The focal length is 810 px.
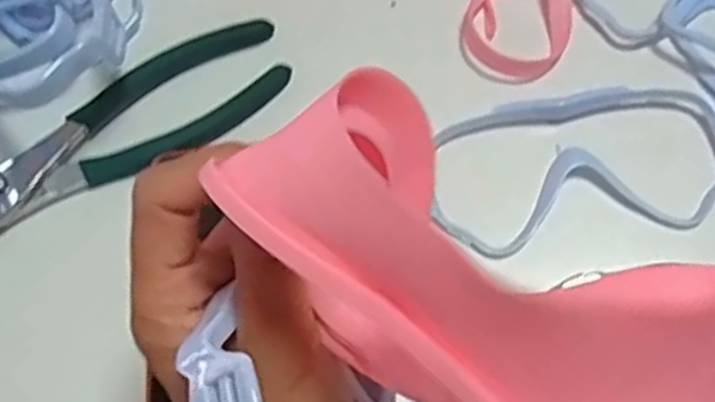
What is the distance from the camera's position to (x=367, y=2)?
438 mm

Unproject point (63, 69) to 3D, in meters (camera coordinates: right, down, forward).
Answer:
(-0.132, -0.059, 0.362)

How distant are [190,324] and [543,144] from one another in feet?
0.726

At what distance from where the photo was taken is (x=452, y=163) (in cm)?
38.6

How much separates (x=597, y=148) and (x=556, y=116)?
2.5 centimetres

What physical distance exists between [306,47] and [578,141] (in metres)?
0.147

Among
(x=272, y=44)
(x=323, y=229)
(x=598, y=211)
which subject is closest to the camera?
(x=323, y=229)

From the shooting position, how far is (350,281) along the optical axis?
182mm

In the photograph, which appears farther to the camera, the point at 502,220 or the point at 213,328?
the point at 502,220

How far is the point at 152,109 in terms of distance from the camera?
411 millimetres

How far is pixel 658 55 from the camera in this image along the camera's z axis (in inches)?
16.20

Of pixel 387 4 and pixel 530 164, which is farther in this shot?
pixel 387 4

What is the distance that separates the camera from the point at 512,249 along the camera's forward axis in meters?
0.375

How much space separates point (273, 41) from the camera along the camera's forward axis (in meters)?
0.425

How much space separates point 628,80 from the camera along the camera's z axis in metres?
0.403

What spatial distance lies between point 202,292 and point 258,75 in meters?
0.201

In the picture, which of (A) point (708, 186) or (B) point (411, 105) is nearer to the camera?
(B) point (411, 105)

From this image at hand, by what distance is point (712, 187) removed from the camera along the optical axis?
0.379 m

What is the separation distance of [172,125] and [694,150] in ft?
0.840

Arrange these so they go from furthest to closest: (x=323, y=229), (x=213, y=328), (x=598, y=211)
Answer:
(x=598, y=211) → (x=213, y=328) → (x=323, y=229)

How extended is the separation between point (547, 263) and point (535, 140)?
2.46 inches

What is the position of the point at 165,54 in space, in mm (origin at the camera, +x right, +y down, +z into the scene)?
(-100, -77, 420)

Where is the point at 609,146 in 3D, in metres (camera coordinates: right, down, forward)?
(0.122, -0.026, 0.389)
